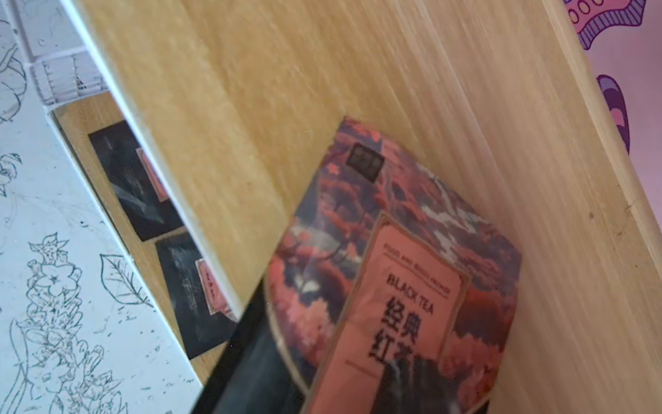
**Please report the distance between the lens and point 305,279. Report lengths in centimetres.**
Roughly 9.1 cm from the viewpoint.

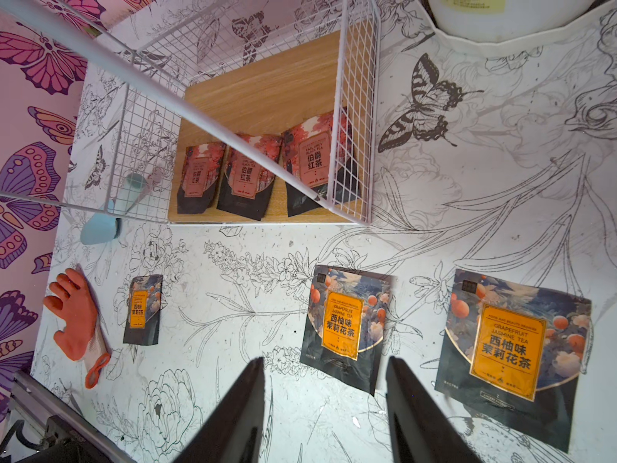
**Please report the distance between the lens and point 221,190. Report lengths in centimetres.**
Roughly 32.9 cm from the viewpoint.

